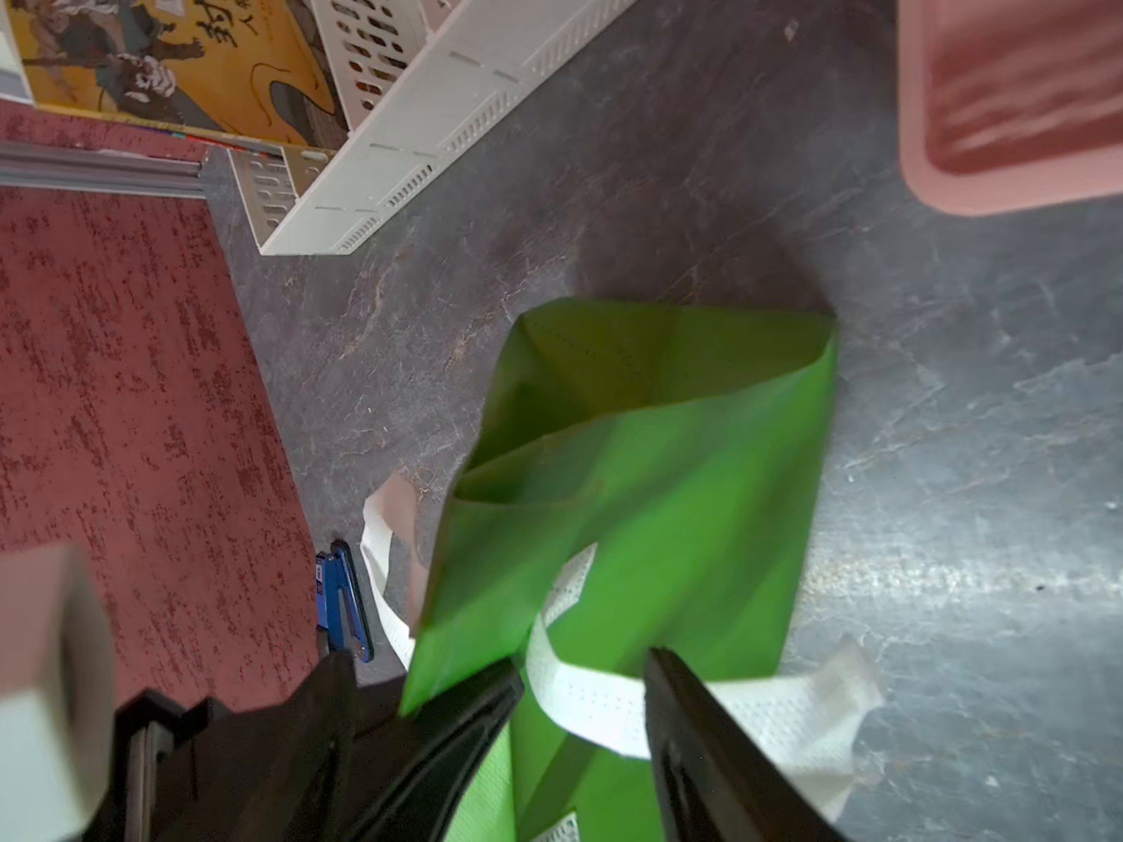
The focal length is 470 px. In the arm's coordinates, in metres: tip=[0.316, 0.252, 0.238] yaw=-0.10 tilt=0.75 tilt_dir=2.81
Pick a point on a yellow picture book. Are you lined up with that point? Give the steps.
Yellow picture book: at (208, 68)
Going straight down, the gripper lands at: (775, 415)
Error right in the picture: about -0.261 m
Error up in the picture: about 0.165 m
Picture right, in the arm's axes = (cos(yaw), sin(yaw)) = (cos(-0.10), sin(-0.10)) = (0.995, -0.100)
Picture up, in the arm's axes = (-sin(yaw), cos(yaw)) = (0.100, 0.995)
Move = error right * picture right + error up * picture up = -0.261 * (0.995, -0.100) + 0.165 * (0.100, 0.995) = (-0.243, 0.190) m
Target = tip + move = (0.316, 0.252) + (-0.243, 0.190) = (0.073, 0.442) m
Length of the move = sqrt((-0.243)^2 + 0.190^2) = 0.308 m
Lined up (within 0.02 m)? 0.308 >= 0.02, so no
